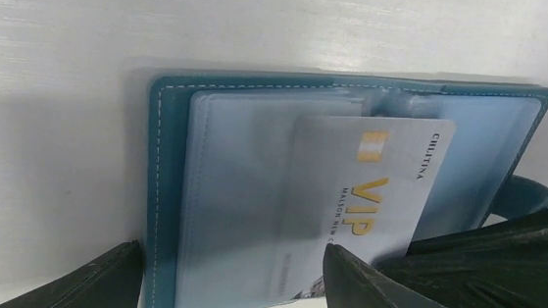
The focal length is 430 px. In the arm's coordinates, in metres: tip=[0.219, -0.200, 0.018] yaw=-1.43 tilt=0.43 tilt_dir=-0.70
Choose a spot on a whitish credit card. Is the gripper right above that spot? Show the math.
Whitish credit card: pixel (367, 159)
Where the gripper would land: (232, 248)
Offset right in the image ≈ 0.046 m
Offset up in the image ≈ 0.029 m
Image right, in the arm's axes = (cos(yaw), sin(yaw)) = (cos(-1.43), sin(-1.43)) = (0.140, -0.990)
Image up, in the arm's axes = (-sin(yaw), cos(yaw)) = (0.990, 0.140)
Move = offset right × image right + offset up × image up = 0.046 × (0.140, -0.990) + 0.029 × (0.990, 0.140) = (0.035, -0.041) m
Target = tip + move = (0.219, -0.200) + (0.035, -0.041) = (0.254, -0.241) m
Length of the move = √(0.035² + (-0.041)²) = 0.054 m
Lined up (within 0.02 m)? 0.054 ≥ 0.02, so no
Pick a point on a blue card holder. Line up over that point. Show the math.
Blue card holder: pixel (496, 110)
Where the gripper would land: (232, 248)
Offset right in the image ≈ 0.104 m
Offset up in the image ≈ 0.037 m
Image right, in the arm's axes = (cos(yaw), sin(yaw)) = (cos(-1.43), sin(-1.43)) = (0.140, -0.990)
Image up, in the arm's axes = (-sin(yaw), cos(yaw)) = (0.990, 0.140)
Move = offset right × image right + offset up × image up = 0.104 × (0.140, -0.990) + 0.037 × (0.990, 0.140) = (0.051, -0.098) m
Target = tip + move = (0.219, -0.200) + (0.051, -0.098) = (0.270, -0.298) m
Length of the move = √(0.051² + (-0.098)²) = 0.110 m
Lined up to begin with (within 0.02 m)? 0.110 ≥ 0.02, so no
